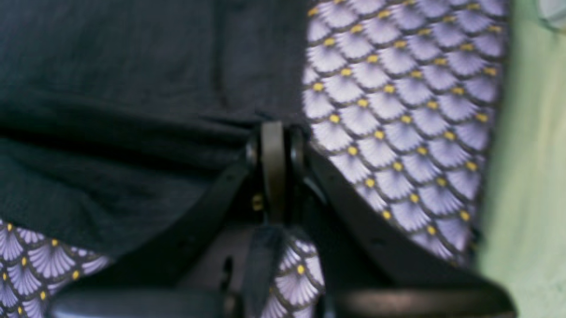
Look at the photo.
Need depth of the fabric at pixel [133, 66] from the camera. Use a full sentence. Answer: The depth of the fabric at pixel [133, 66] is 18.6 cm.
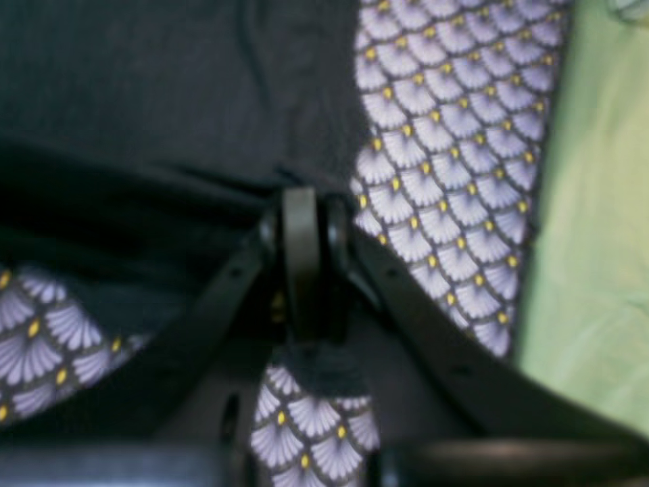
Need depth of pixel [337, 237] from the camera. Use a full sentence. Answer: The depth of pixel [337, 237] is 9.6 cm.
